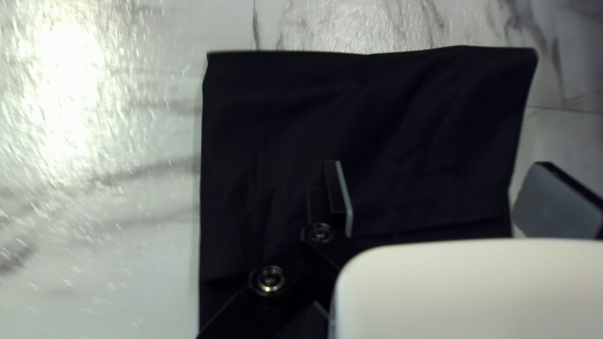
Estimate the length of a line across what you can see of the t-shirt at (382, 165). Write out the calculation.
Actual span ≈ 25.1 cm
Opposite edges: (201, 171), (514, 162)
Span in pixels = √((514 - 201)² + (171 - 162)²) = 313 px
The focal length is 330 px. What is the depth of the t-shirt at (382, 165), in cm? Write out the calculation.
Depth = focal length · actual span / span in pixels = 330 · 25.1 / 313 = 26.5 cm
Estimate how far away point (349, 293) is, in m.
0.072
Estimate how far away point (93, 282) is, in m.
0.235
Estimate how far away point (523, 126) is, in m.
0.310
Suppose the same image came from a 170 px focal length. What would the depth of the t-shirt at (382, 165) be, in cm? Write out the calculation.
Depth = focal length · actual span / span in pixels = 170 · 25.1 / 313 = 13.6 cm
